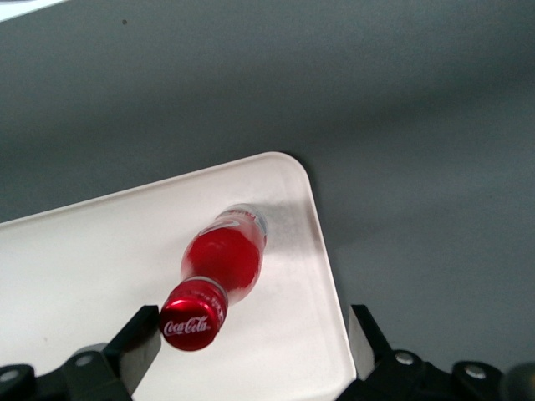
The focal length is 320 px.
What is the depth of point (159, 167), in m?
0.306
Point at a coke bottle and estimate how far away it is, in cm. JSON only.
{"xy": [221, 261], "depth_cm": 18.1}
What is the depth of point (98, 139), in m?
0.302
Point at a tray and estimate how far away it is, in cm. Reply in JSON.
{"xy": [82, 263], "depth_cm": 31.7}
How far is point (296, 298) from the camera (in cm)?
32.3
